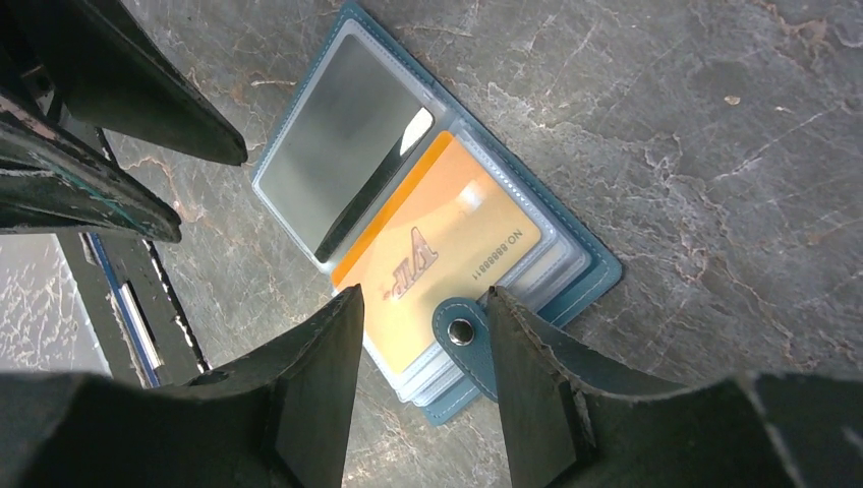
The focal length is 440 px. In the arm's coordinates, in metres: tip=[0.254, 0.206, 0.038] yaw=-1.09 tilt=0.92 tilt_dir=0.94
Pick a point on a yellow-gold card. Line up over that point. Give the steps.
Yellow-gold card: pixel (448, 236)
Spot straight below the gripper: (446, 287)
Offset right in the image: about 0.001 m
Offset up in the image: about 0.019 m
Image right, in the arm's axes = (cos(yaw), sin(yaw)) = (cos(-1.09), sin(-1.09)) = (0.462, -0.887)
Image up, in the arm's axes = (-sin(yaw), cos(yaw)) = (0.887, 0.462)
Move = offset right * image right + offset up * image up = 0.001 * (0.462, -0.887) + 0.019 * (0.887, 0.462) = (0.017, 0.008) m
New position = tip + move = (0.254, 0.206) + (0.017, 0.008) = (0.271, 0.214) m
Length of the move = sqrt(0.017^2 + 0.008^2) = 0.019 m
Lined up before moving (within 0.02 m)? 0.019 < 0.02, so yes
